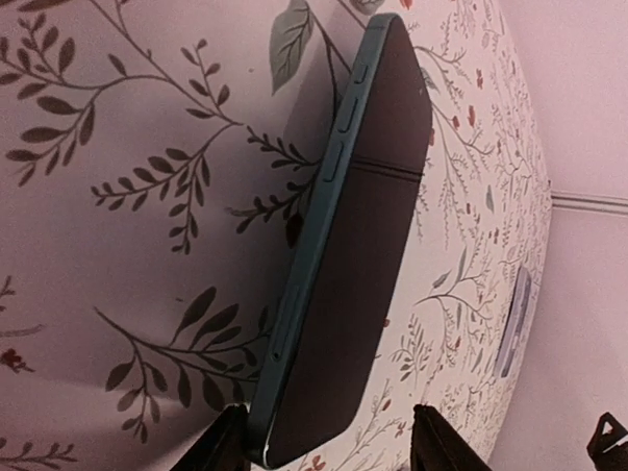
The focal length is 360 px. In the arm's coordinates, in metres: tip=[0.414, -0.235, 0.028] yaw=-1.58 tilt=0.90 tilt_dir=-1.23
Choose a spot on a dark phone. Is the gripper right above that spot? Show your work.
Dark phone: pixel (327, 332)
Spot straight below the gripper: (309, 412)
Gap right in the image ≈ 0.008 m
Gap up in the image ≈ 0.024 m
Image right, in the arm's axes = (cos(yaw), sin(yaw)) = (cos(-1.58), sin(-1.58)) = (-0.009, -1.000)
Image up, in the arm's axes = (-sin(yaw), cos(yaw)) = (1.000, -0.009)
Move = gap right × image right + gap up × image up = 0.008 × (-0.009, -1.000) + 0.024 × (1.000, -0.009) = (0.024, -0.008) m
Goal = tip + move = (0.414, -0.235) + (0.024, -0.008) = (0.438, -0.243) m
Distance to move = √(0.024² + (-0.008)²) = 0.025 m
Lined up (within 0.02 m)? 0.025 ≥ 0.02, so no
